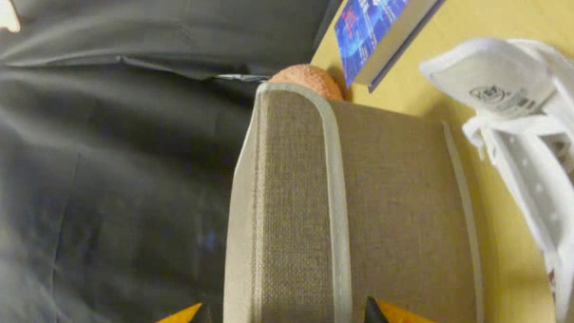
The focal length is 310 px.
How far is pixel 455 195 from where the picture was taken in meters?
0.232

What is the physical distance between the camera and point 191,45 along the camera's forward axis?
799mm

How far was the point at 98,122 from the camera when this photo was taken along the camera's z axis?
2.506ft

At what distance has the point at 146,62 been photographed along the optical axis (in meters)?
0.836

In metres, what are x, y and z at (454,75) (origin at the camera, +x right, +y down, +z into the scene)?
(0.064, -0.039, 0.104)

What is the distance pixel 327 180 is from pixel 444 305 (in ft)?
0.453

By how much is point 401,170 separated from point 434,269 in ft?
0.288

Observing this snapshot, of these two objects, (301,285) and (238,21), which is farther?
(238,21)

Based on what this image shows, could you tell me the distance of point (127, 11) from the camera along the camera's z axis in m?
0.664

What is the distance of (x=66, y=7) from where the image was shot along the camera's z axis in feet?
1.934

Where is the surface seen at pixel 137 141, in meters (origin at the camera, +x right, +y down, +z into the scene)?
(-0.402, -0.070, 0.773)

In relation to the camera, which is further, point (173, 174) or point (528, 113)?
point (173, 174)

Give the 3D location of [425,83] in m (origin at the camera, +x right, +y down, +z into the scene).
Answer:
(0.159, -0.107, 0.326)

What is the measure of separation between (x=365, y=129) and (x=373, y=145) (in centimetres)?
1.6

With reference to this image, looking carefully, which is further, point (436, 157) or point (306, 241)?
point (436, 157)

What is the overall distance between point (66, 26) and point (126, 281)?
831 millimetres

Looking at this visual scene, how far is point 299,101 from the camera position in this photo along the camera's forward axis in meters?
0.205

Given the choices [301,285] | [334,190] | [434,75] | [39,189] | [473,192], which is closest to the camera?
[434,75]

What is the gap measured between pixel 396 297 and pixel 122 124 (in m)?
0.836

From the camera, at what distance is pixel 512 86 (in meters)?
0.098

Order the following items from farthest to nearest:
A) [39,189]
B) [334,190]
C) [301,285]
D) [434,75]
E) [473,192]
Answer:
[39,189]
[473,192]
[334,190]
[301,285]
[434,75]

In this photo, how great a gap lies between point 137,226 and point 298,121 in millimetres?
643

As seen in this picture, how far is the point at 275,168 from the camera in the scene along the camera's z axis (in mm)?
180
